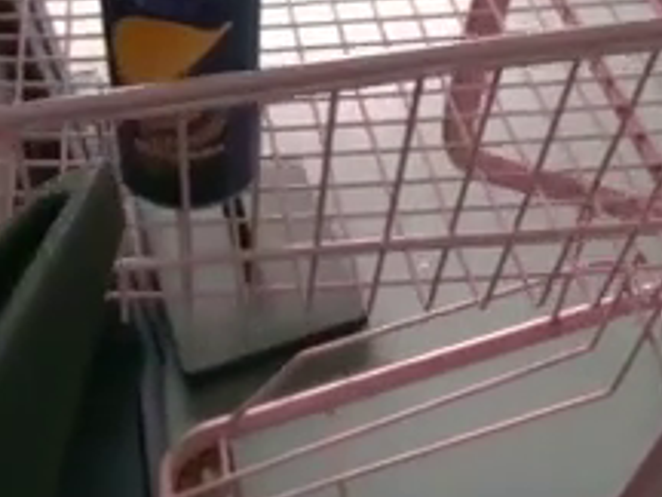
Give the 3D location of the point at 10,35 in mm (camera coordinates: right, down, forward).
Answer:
(-171, -115, 553)

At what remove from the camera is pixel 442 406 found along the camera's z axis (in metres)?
1.068

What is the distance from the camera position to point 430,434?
3.450 ft

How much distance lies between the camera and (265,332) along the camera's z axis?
113.8cm

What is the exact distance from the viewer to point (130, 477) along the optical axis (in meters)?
0.939

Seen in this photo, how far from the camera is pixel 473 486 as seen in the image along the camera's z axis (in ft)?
3.307

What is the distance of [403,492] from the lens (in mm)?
1010

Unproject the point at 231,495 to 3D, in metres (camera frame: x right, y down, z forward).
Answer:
(-0.094, 0.237, 0.978)

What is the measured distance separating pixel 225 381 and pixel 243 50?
29.26 inches

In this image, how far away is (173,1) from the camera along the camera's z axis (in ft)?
1.284

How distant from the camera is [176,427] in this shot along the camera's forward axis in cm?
107.8

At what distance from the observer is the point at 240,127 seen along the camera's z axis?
1.476 feet

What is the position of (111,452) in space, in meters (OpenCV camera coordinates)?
(-0.201, 0.189, 0.955)
